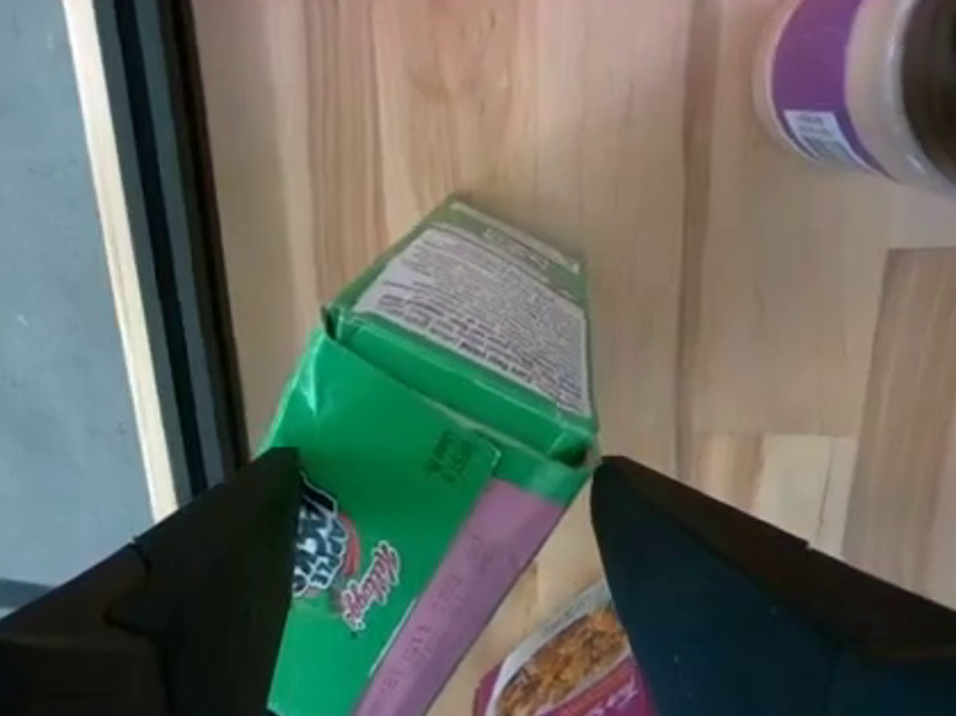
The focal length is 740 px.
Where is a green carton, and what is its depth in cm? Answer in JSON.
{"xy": [436, 418], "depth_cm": 9.9}
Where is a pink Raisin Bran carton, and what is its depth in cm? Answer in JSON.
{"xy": [564, 708], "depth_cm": 20.1}
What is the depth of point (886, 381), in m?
0.197
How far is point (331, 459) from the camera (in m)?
0.104
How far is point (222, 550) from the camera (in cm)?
7.3
